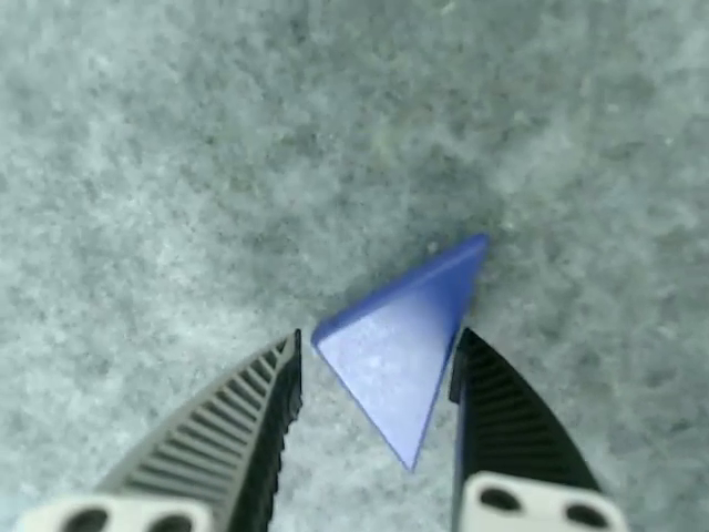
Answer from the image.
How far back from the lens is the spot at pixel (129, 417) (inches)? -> I'd estimate 6.3 in.
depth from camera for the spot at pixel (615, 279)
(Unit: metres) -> About 0.137 m from the camera.
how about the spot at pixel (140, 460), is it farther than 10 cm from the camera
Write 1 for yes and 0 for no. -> 0
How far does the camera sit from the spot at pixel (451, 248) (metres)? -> I'd estimate 0.132 m.
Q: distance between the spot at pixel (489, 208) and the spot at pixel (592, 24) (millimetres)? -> Approximately 48 mm.
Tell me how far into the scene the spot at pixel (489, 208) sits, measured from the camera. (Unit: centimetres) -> I'd estimate 13.3 cm.
